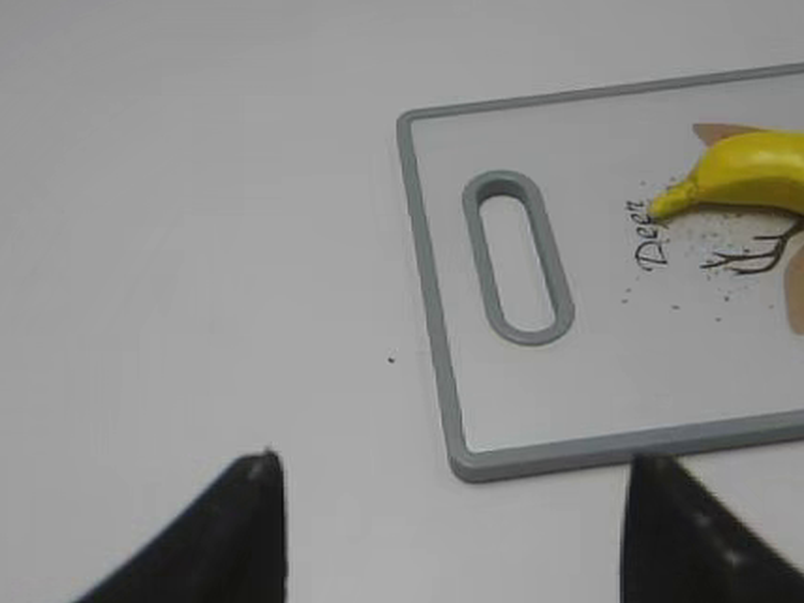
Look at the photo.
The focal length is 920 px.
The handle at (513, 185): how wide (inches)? From the image, the width of the handle at (513, 185) is estimated at 1.6 in.
